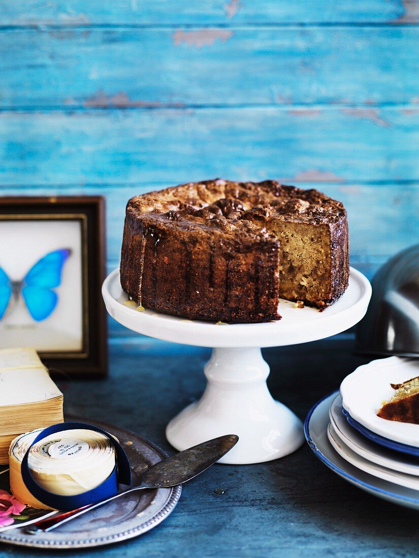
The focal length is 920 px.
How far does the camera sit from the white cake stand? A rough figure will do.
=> 96 cm
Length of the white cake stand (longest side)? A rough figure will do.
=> 25 cm
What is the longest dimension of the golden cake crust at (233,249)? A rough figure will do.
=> 22 cm
